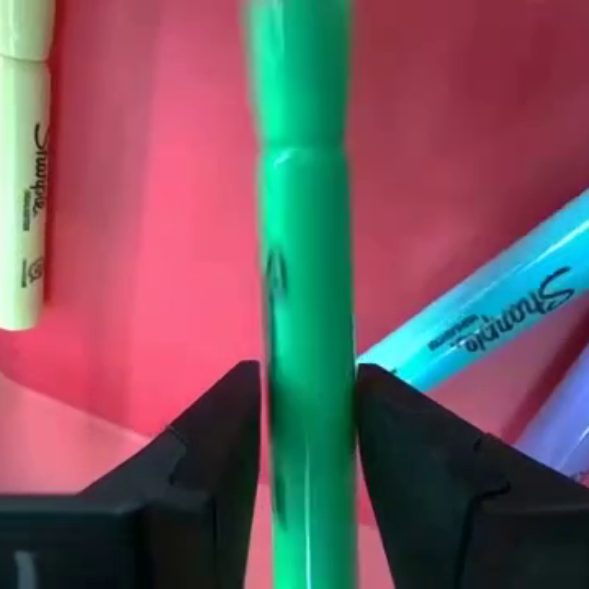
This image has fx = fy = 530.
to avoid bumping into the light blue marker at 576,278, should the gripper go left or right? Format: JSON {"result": "left"}
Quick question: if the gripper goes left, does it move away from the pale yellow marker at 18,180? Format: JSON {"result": false}
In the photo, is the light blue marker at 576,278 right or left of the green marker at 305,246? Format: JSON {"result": "right"}
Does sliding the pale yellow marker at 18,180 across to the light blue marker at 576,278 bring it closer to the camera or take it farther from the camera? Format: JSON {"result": "closer"}
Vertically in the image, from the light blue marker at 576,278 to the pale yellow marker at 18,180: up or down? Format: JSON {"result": "up"}
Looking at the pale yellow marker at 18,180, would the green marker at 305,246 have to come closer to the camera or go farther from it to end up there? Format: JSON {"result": "farther"}
